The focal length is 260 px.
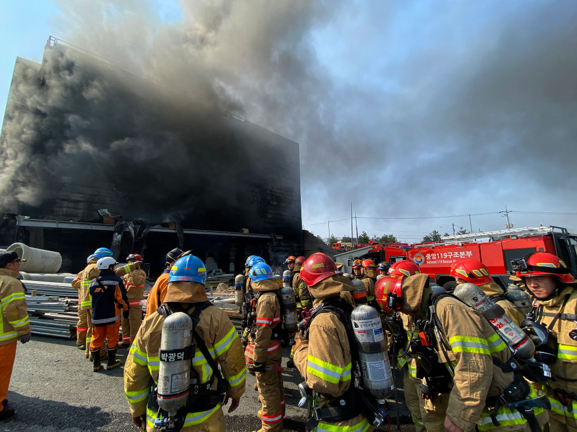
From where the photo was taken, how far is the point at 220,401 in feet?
5.39

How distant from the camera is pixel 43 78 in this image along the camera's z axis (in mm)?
13477

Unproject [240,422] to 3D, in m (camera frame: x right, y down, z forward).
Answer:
(-0.53, 2.31, 2.84)

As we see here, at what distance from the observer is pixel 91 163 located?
1372 cm

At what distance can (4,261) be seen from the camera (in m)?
2.94

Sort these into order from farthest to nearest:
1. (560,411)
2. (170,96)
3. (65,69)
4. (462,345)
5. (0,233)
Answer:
(170,96) → (65,69) → (0,233) → (560,411) → (462,345)

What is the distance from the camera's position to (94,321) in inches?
157

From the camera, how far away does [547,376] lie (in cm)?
185

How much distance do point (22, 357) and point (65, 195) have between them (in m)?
11.2

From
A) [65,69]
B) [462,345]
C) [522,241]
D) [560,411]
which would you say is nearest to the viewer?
[462,345]

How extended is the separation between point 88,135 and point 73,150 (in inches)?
54.6

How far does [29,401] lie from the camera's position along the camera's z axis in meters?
3.10

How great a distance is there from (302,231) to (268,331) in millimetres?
21589

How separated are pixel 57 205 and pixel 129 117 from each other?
6.41 meters

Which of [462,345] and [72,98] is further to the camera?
[72,98]

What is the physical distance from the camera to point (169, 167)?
53.4 ft

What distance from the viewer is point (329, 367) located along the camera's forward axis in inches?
56.4

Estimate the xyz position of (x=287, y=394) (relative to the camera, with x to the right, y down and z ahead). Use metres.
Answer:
(-0.02, 2.44, 3.47)

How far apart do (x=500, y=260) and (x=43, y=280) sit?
1369 cm

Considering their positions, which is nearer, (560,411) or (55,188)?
(560,411)

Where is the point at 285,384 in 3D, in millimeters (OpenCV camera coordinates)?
(-42, 2466, 3731)

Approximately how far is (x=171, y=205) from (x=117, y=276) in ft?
43.1

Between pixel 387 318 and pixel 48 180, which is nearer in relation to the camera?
pixel 387 318
